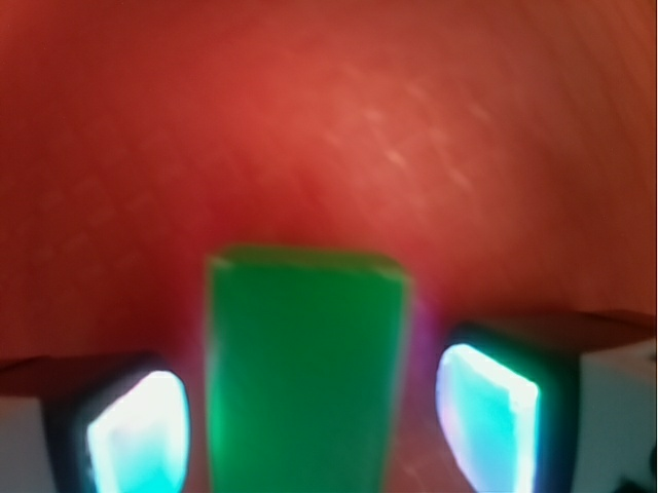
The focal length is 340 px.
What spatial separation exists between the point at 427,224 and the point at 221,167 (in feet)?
0.156

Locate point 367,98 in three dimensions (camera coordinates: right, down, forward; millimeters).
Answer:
(12, -33, 72)

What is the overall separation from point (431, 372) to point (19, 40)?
12.6 centimetres

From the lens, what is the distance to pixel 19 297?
0.265 feet

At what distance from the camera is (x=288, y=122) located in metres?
0.073

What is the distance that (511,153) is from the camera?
0.239 feet

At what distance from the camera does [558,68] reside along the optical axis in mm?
70

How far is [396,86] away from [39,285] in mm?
97

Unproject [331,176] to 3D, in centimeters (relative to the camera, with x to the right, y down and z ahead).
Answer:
(0.4, -1.7, 7.5)

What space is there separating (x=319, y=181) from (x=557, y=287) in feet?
0.199

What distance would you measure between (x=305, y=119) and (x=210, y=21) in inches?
1.19

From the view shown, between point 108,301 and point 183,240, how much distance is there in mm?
25

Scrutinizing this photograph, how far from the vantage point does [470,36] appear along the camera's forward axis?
70mm

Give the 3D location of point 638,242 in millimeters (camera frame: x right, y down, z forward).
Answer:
(79, -2, 74)

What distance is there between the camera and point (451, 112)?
0.236ft

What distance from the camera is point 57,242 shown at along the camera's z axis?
79mm

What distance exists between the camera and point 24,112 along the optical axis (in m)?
0.074

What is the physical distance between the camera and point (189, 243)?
0.078m
